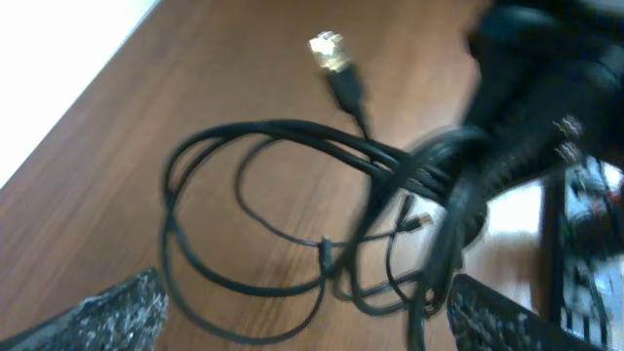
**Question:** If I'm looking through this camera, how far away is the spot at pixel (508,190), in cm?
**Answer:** 16.1 cm

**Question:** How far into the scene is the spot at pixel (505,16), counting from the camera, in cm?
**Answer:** 15.4 cm

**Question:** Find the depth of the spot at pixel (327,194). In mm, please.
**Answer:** 450 mm

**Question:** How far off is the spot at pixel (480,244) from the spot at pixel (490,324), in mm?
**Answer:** 407 mm

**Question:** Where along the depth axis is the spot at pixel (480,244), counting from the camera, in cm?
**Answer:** 43.2 cm

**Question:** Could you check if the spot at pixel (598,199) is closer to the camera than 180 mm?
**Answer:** No

